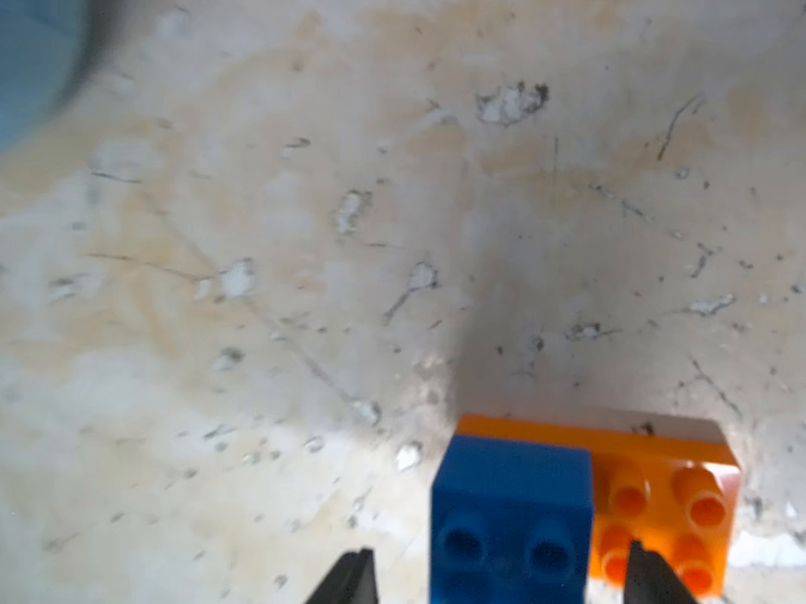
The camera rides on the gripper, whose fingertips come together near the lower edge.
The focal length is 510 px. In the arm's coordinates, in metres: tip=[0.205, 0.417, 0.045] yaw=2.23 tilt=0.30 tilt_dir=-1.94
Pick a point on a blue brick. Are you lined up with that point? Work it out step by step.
Blue brick: pixel (509, 548)
Spot straight below the gripper: (482, 583)
Error right in the picture: about 0.005 m
Error up in the picture: about 0.008 m
Picture right, in the arm's axes = (cos(yaw), sin(yaw)) = (cos(2.23), sin(2.23)) = (-0.612, 0.790)
Picture up, in the arm's axes = (-sin(yaw), cos(yaw)) = (-0.790, -0.612)
Move = error right * picture right + error up * picture up = 0.005 * (-0.612, 0.790) + 0.008 * (-0.790, -0.612) = (-0.009, -0.001) m
New position = tip + move = (0.205, 0.417) + (-0.009, -0.001) = (0.196, 0.416) m
Distance to move = sqrt((-0.009)^2 + (-0.001)^2) = 0.009 m
Lined up (within 0.02 m)? 0.009 < 0.02, so yes
